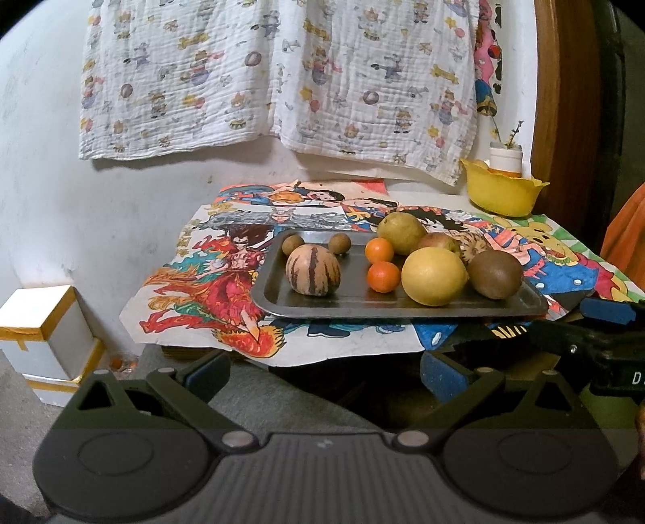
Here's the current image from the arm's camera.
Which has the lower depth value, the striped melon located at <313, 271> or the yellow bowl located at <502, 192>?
The striped melon.
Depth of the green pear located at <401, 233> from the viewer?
35.0 cm.
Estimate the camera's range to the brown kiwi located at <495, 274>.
27.0 cm.
